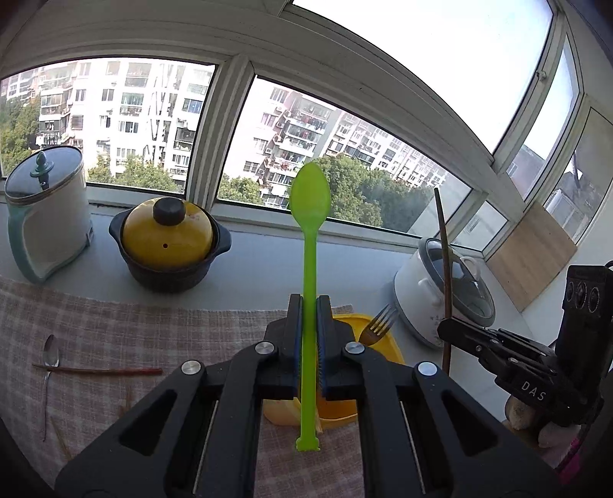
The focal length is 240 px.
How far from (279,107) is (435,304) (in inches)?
18.82

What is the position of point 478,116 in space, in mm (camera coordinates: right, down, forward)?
(535, -393, 517)

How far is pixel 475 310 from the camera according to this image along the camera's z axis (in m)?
0.379

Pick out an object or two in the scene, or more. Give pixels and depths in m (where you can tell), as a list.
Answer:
- yellow-lidded black pot (169, 245): 0.274 m
- white-and-teal cooker (46, 207)
- metal spoon (50, 354)
- checked cloth (134, 330): 0.246 m
- red-tipped chopstick (100, 371)
- green plastic spoon (309, 238): 0.127 m

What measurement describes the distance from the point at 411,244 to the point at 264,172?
581 millimetres

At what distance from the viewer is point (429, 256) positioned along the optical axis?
0.459 m

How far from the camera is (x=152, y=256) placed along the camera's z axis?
0.260m

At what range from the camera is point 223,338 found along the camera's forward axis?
1.012ft

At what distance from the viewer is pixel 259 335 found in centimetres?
33.7

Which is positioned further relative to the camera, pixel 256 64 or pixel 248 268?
pixel 248 268

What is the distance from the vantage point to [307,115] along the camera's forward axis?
420 millimetres

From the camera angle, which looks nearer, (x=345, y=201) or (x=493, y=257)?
(x=345, y=201)

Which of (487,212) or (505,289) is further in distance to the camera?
(505,289)

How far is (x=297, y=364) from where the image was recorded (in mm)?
74

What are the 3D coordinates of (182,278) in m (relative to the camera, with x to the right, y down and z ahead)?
(-0.172, 0.050, 0.291)

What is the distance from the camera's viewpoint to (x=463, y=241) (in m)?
1.071

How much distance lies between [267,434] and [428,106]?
63.1 cm

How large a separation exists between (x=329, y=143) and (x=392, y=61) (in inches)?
9.38
